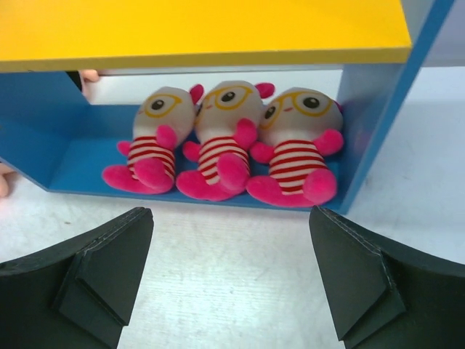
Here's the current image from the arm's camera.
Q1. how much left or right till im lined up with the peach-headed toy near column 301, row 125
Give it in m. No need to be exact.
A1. 0.10 m right

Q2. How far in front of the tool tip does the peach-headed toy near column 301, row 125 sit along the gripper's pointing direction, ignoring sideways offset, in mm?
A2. about 217 mm

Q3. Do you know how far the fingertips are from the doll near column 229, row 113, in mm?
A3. about 276 mm

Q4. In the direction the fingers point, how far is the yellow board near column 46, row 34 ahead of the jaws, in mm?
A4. about 174 mm

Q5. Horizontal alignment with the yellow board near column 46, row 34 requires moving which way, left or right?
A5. left

